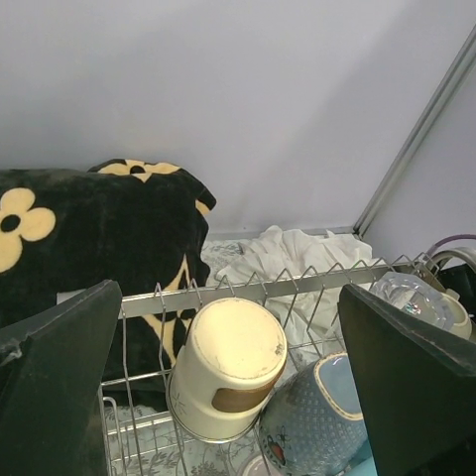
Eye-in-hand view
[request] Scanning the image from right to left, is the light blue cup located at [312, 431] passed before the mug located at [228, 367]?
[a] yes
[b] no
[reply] a
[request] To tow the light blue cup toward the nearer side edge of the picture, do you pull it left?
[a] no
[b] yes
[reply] a
